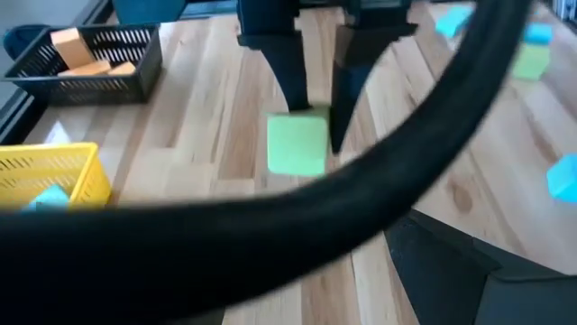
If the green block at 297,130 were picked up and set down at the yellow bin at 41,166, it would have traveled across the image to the left.
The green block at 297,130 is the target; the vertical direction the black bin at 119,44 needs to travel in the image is down.
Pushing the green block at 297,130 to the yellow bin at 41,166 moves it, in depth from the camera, farther
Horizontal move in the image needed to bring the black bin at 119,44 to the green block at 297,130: right.
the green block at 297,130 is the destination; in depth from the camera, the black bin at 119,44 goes closer
